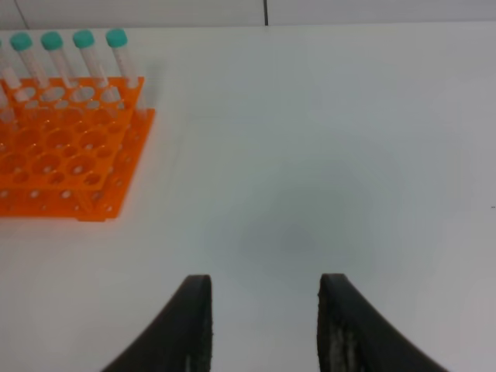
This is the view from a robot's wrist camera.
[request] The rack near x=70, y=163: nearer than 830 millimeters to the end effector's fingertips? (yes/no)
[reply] yes
